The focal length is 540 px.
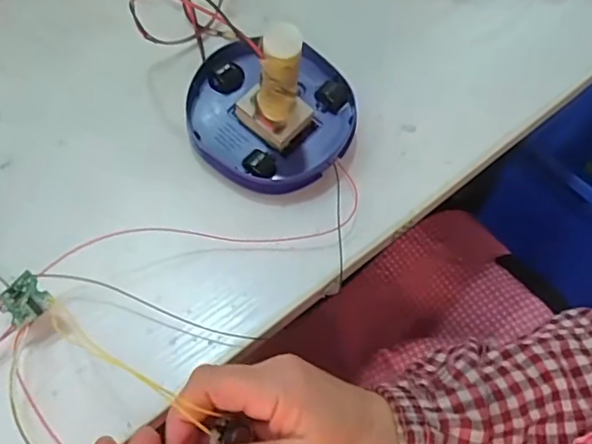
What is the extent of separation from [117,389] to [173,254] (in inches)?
3.27

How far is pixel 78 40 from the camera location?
405mm

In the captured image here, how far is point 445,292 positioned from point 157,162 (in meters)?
0.316

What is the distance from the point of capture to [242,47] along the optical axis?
0.372m

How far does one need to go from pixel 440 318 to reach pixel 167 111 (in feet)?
1.067

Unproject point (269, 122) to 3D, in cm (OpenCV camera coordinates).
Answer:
(-1.7, -6.4, 34.6)

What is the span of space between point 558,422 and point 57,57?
0.408m

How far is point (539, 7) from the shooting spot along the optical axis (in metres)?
0.480

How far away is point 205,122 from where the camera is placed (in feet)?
1.182

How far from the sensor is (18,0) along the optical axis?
42.5cm

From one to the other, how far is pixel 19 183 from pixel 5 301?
0.094 metres

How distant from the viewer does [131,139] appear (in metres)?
0.368

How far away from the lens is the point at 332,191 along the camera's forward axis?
1.156ft

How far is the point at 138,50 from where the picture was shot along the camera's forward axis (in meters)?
0.393

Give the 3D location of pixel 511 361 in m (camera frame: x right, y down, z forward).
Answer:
(0.121, 0.079, 0.298)

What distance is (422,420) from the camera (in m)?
0.261

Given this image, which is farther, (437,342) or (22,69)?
(437,342)

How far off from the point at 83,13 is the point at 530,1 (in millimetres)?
378

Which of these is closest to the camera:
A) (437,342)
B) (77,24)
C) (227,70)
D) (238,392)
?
(238,392)

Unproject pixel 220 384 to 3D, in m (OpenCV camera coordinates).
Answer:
(-0.036, 0.077, 0.250)

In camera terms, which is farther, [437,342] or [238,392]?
[437,342]

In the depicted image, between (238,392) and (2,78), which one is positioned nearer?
(238,392)

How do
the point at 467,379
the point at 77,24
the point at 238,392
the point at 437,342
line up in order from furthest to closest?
the point at 437,342 > the point at 77,24 > the point at 467,379 > the point at 238,392
